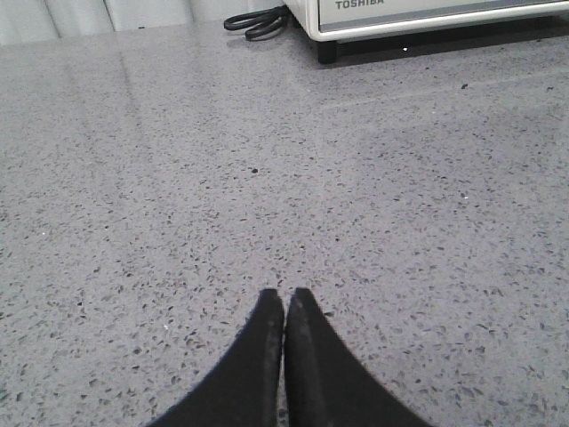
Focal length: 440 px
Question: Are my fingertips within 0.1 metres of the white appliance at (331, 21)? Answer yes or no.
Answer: No

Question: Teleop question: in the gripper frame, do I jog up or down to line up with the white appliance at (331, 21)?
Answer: Up

